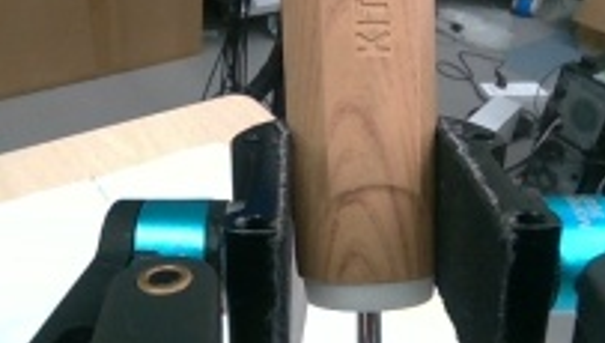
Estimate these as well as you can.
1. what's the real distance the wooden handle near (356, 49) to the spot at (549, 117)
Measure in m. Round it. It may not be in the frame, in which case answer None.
1.72 m
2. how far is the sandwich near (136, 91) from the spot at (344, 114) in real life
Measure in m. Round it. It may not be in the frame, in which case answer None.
None
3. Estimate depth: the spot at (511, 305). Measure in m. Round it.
0.08 m
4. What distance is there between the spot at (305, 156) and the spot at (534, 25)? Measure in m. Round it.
2.92 m
